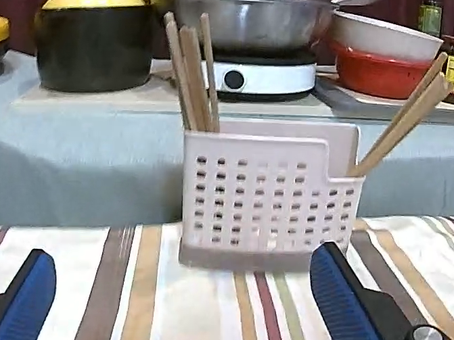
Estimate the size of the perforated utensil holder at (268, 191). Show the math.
Physical span: about 15.7 cm
Edges: (269, 269), (275, 121)
Apparent span = sqrt((275 - 269)^2 + (269 - 121)^2) = 148 px
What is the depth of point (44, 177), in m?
0.558
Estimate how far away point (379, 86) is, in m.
0.665
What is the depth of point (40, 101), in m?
0.638
